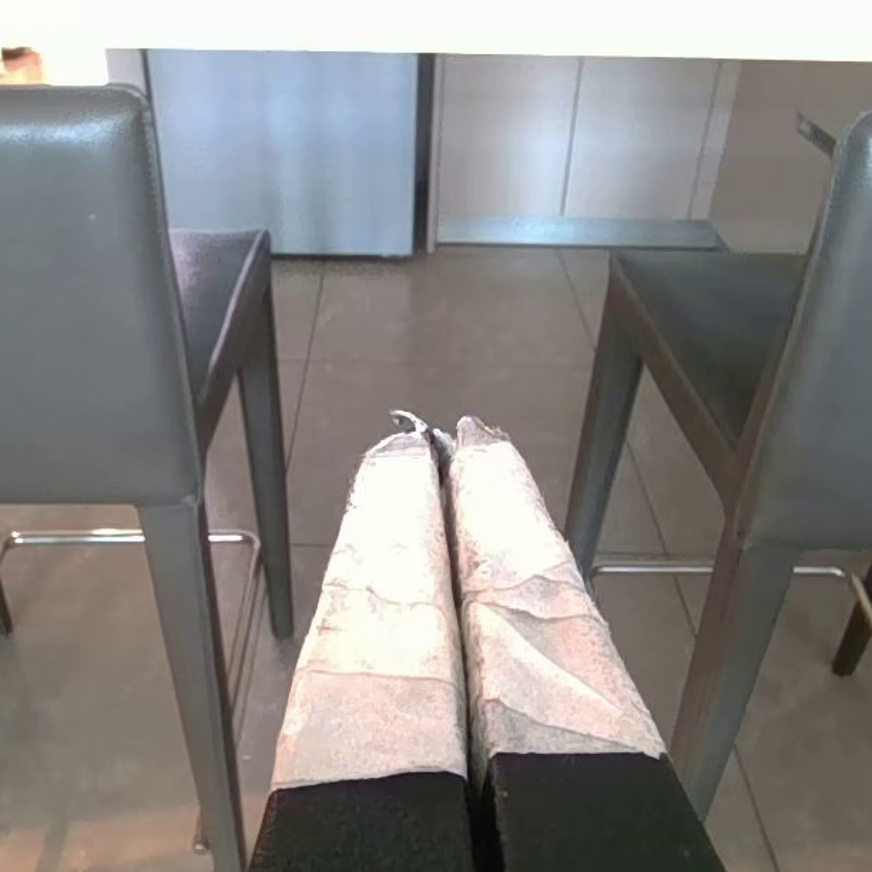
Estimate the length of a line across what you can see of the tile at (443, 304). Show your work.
Actual size ≈ 60.4 cm
Edges: (321, 302), (577, 308)
Apparent size = √((577 - 321)² + (308 - 302)²) = 256 px
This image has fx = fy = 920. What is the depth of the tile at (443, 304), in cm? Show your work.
Distance = focal length × actual size / apparent size = 920 × 60.4 / 256 = 217.1 cm
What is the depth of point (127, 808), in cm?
106.0
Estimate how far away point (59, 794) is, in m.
1.07
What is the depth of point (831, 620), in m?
1.29
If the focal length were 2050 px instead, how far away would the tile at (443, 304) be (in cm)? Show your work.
Distance = focal length × actual size / apparent size = 2050 × 60.4 / 256 = 483.7 cm
